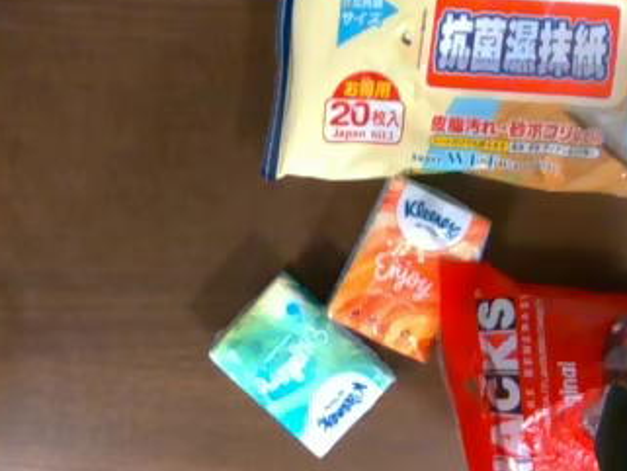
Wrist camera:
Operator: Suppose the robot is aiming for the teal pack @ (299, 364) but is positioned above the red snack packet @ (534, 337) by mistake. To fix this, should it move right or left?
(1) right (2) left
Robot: 2
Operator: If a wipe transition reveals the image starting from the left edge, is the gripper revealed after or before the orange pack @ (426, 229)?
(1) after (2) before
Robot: 2
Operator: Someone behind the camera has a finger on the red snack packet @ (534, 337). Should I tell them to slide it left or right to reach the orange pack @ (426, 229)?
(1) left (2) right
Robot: 1
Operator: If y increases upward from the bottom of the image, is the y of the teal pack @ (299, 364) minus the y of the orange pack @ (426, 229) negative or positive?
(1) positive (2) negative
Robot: 2
